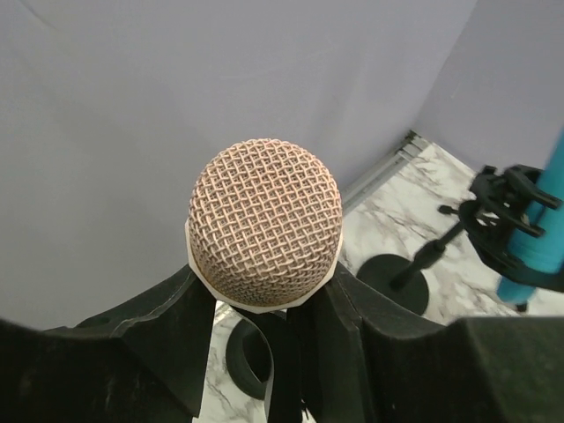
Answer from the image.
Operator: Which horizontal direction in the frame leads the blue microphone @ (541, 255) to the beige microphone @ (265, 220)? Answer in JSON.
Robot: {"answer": "left"}
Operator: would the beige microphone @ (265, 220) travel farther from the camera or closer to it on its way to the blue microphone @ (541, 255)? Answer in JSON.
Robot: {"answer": "farther"}
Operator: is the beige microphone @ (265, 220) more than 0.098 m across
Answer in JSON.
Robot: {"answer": false}
